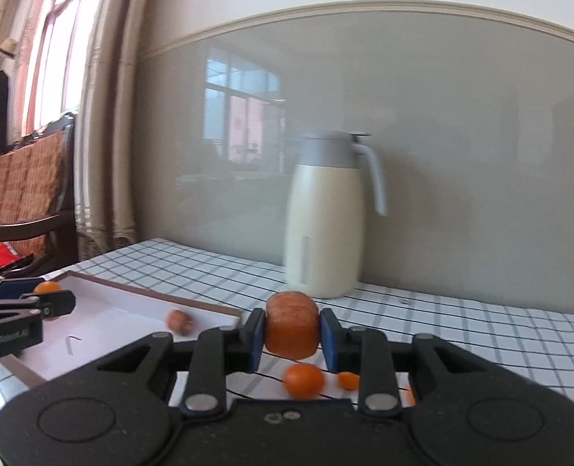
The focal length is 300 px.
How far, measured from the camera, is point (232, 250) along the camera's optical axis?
28.23 inches

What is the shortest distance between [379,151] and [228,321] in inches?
15.54

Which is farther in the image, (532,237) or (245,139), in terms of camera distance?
(245,139)

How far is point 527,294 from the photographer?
1.463 feet

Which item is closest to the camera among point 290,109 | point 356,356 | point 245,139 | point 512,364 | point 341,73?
point 356,356

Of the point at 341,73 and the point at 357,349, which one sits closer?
the point at 357,349

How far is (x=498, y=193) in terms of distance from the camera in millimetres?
450

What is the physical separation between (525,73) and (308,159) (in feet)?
1.49

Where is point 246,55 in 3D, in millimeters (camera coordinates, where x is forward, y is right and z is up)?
(614, -94, 407)

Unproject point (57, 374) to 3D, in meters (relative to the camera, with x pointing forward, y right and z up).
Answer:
(0.252, -0.270, -0.161)

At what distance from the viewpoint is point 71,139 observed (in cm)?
77.9

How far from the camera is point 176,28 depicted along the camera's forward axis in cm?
69.7

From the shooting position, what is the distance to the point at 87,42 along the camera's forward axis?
0.65 metres

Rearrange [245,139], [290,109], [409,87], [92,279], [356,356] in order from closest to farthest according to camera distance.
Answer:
[356,356] < [92,279] < [409,87] < [290,109] < [245,139]

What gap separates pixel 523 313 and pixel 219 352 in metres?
0.58

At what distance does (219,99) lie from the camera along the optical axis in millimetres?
664

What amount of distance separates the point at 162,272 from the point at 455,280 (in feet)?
1.88

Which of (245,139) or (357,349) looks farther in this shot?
(245,139)

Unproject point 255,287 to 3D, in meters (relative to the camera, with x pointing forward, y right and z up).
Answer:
(0.541, -0.056, -0.098)

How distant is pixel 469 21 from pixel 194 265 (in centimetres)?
75.3

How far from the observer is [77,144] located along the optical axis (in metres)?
0.71

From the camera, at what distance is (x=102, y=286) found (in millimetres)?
413

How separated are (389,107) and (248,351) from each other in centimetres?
53.7
